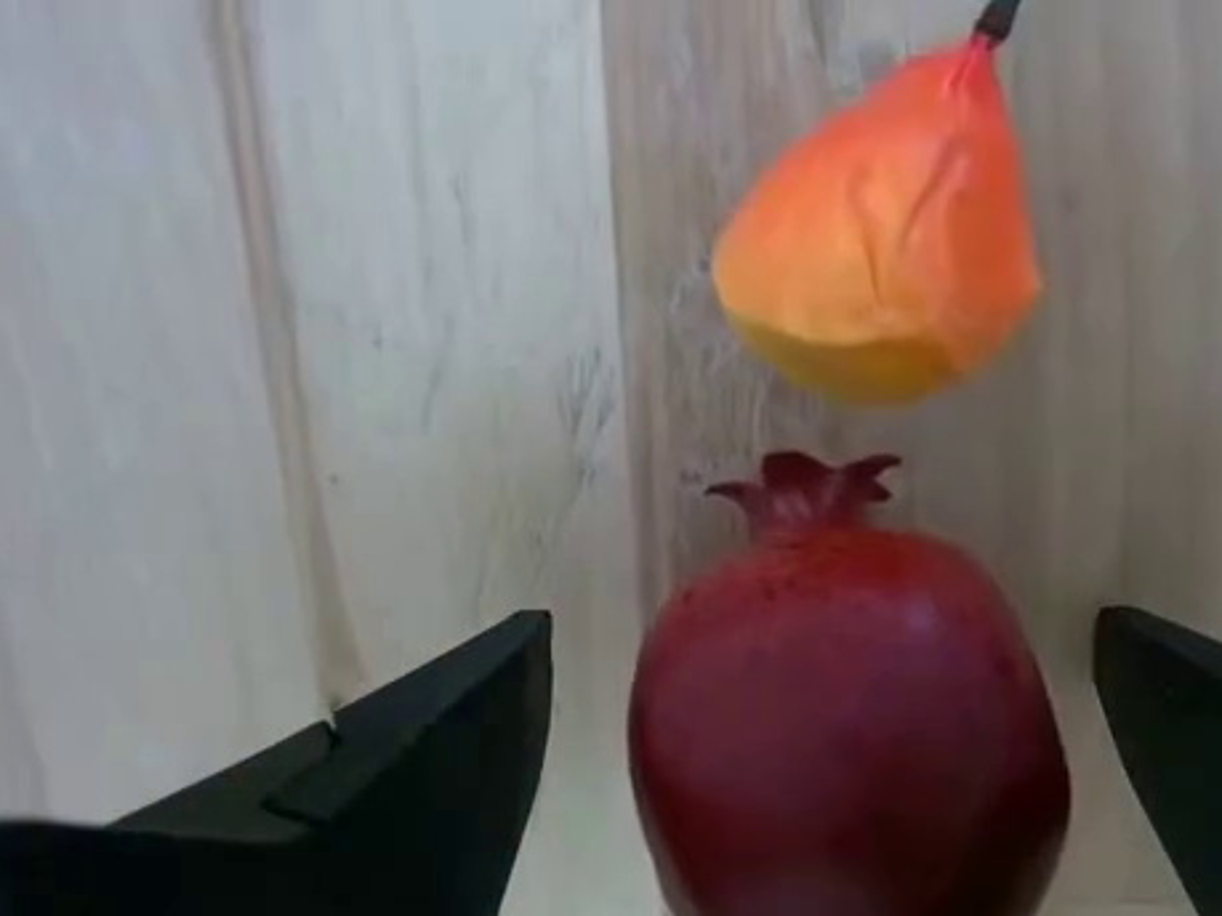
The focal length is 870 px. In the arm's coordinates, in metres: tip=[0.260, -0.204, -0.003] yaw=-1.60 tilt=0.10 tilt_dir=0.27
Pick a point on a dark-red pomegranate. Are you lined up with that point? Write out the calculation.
Dark-red pomegranate: pixel (847, 714)
Where the gripper would land: (821, 638)
Gap right in the image ~ 0.001 m
Gap up in the image ~ 0.010 m, ignoring height (the point only appears below the landing spot because of the viewpoint)
Image right, in the arm's axes = (cos(yaw), sin(yaw)) = (cos(-1.60), sin(-1.60)) = (-0.029, -1.000)
Image up, in the arm's axes = (-sin(yaw), cos(yaw)) = (1.000, -0.029)
Move = gap right * image right + gap up * image up = 0.001 * (-0.029, -1.000) + 0.010 * (1.000, -0.029) = (0.010, -0.001) m
New position = tip + move = (0.260, -0.204) + (0.010, -0.001) = (0.270, -0.205) m
Distance to move = sqrt(0.010**2 + (-0.001)**2) = 0.010 m
Lined up (within 0.02 m)? 0.010 < 0.02, so yes
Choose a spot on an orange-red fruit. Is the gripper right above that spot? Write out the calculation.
Orange-red fruit: pixel (882, 235)
Where the gripper would land: (821, 638)
Gap right in the image ~ 0.004 m
Gap up in the image ~ 0.049 m
Image right, in the arm's axes = (cos(yaw), sin(yaw)) = (cos(-1.60), sin(-1.60)) = (-0.029, -1.000)
Image up, in the arm's axes = (-sin(yaw), cos(yaw)) = (1.000, -0.029)
Move = gap right * image right + gap up * image up = 0.004 * (-0.029, -1.000) + 0.049 * (1.000, -0.029) = (0.049, -0.005) m
New position = tip + move = (0.260, -0.204) + (0.049, -0.005) = (0.309, -0.209) m
Distance to move = sqrt(0.049**2 + (-0.005)**2) = 0.049 m
Lined up (within 0.02 m)? 0.049 >= 0.02, so no
